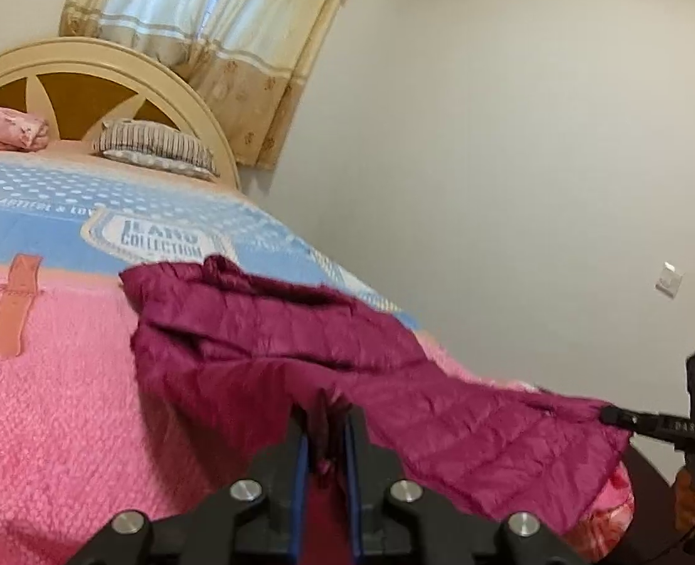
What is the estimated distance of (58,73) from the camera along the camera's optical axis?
117.4cm

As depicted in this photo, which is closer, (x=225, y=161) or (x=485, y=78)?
(x=485, y=78)

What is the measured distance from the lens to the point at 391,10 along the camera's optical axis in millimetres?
2041

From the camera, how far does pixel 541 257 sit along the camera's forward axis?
131.5cm

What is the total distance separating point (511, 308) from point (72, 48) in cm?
220.4

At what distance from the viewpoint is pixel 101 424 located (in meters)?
0.235

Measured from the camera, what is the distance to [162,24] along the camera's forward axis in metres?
1.393

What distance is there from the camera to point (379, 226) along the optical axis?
2.004m

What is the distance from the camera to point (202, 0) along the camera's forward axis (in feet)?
4.664

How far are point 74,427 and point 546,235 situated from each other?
147.3 centimetres

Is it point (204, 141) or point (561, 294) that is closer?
point (561, 294)

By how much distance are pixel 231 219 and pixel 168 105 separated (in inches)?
40.34

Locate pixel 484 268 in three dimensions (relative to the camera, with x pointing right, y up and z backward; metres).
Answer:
(0.559, 0.065, -1.502)

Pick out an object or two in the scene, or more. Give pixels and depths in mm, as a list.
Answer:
- blue sheet (42, 205): 587 mm
- headboard (42, 73): 1128 mm
- maroon quilted jacket (312, 349): 371 mm
- striped pillow (155, 148): 1413 mm

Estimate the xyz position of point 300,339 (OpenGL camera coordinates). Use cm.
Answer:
(-4.7, -5.7, -38.1)

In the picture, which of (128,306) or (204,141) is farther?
(204,141)

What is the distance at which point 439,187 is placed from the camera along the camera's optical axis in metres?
1.733

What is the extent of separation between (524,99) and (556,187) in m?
0.455
